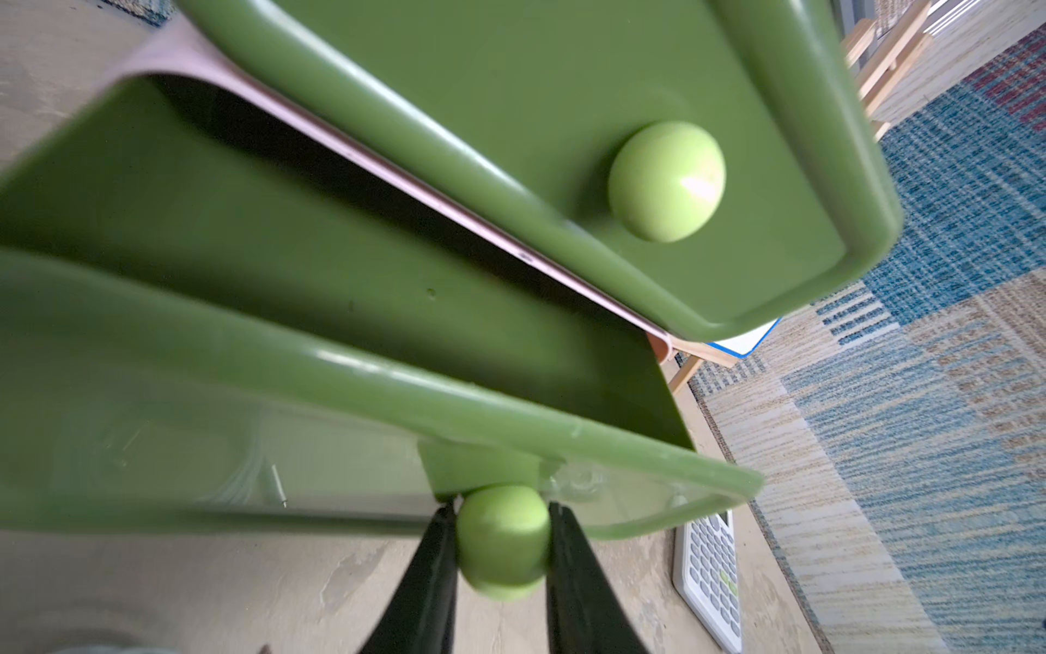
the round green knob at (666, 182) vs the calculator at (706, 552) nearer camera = the round green knob
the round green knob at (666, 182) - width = 0.9 in
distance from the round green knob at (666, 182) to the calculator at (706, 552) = 15.1 in
